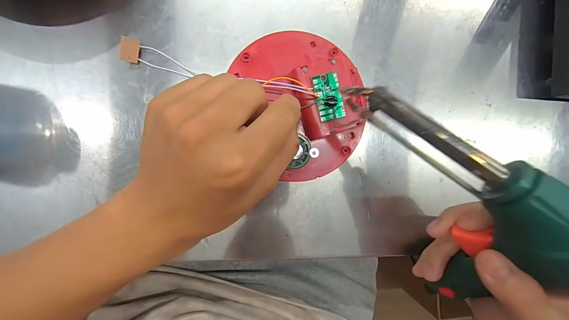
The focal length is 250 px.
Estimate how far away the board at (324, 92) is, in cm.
19.3
